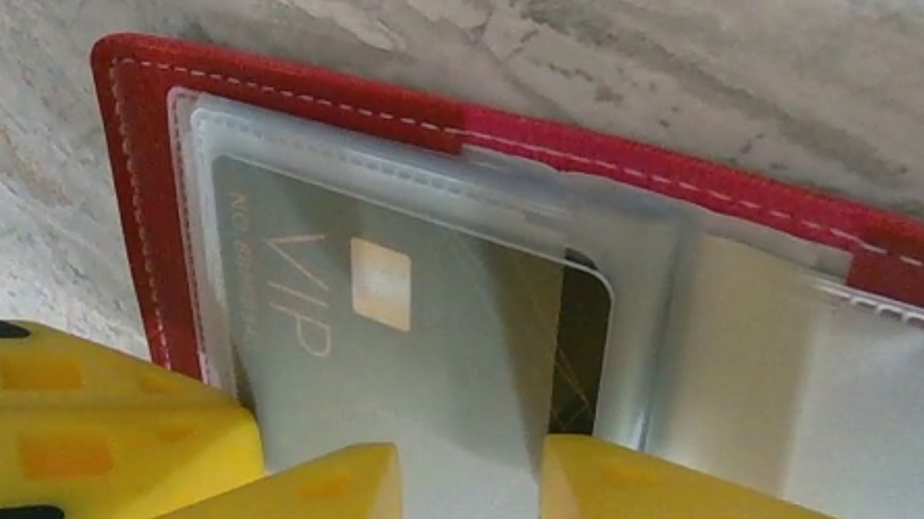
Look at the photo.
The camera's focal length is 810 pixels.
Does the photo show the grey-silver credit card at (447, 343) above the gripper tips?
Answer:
Yes.
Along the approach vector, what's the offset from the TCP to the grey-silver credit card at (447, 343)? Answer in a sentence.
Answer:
In the gripper's forward direction, the gap from the tips to the grey-silver credit card at (447, 343) measures 0.8 cm.
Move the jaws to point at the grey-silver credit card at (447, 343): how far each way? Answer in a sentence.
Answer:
Centering the claw on the grey-silver credit card at (447, 343) means moving it 0.3 cm left and 1.3 cm up.
